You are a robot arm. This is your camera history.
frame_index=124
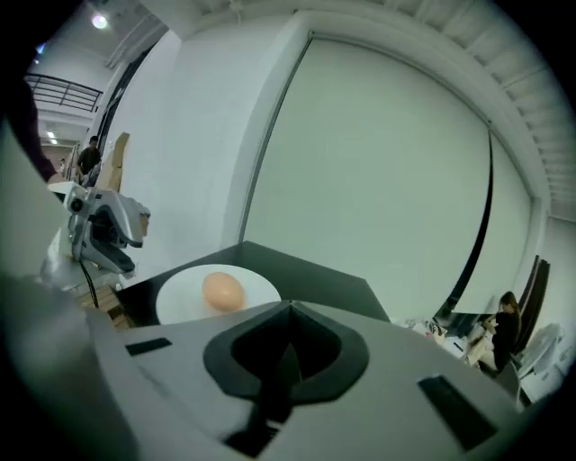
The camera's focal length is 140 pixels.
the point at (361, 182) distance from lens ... 65.3 cm
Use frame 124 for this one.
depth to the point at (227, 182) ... 53.5 cm
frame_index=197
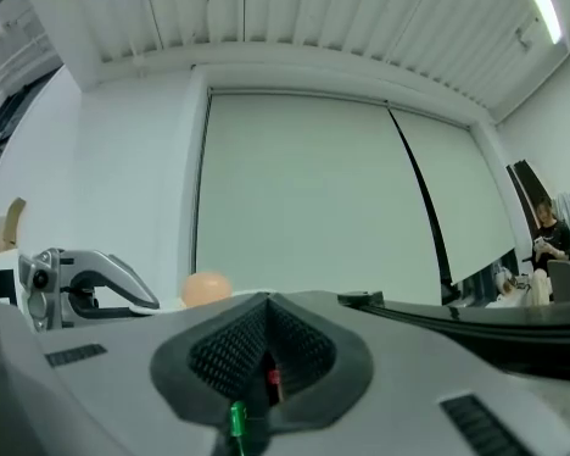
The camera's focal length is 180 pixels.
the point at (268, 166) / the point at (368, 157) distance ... 82.2 cm
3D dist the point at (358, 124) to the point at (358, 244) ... 106.6 cm
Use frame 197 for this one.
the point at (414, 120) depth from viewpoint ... 166.0 cm
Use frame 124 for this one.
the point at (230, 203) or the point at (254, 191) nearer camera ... the point at (230, 203)
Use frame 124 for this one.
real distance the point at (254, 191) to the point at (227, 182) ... 19.9 cm
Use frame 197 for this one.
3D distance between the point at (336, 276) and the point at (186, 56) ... 203.2 cm
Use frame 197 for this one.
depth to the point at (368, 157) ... 135.6 cm
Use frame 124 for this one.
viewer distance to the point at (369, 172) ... 63.6 cm
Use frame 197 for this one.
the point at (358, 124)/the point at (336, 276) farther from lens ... the point at (358, 124)
